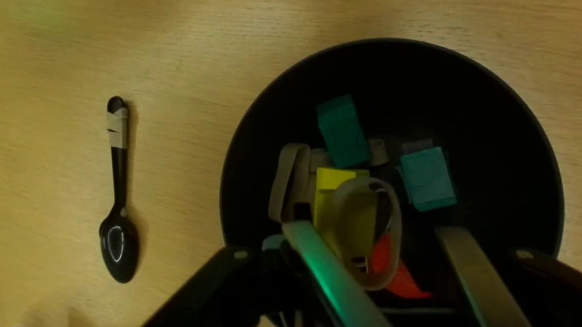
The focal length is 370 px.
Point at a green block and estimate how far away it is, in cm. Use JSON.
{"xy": [426, 176], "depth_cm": 21.3}
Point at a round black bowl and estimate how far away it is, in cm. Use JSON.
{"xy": [429, 96], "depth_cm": 22.2}
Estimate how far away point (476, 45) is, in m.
0.245
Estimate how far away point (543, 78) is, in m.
0.232
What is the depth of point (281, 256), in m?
0.123
